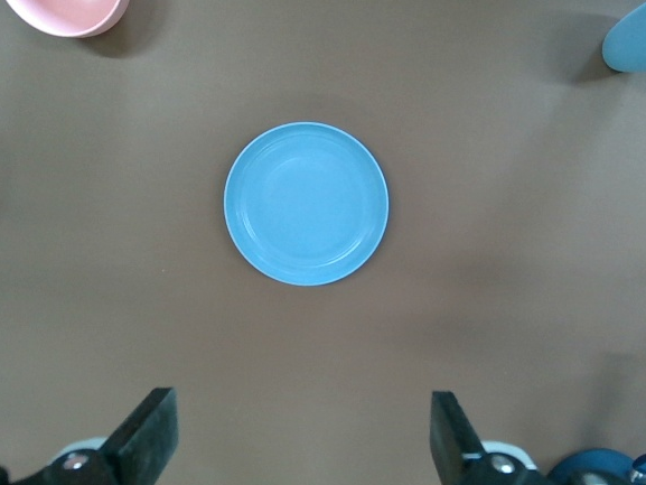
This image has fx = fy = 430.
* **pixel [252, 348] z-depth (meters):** 0.593
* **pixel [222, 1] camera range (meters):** 0.502
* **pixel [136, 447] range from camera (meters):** 0.121
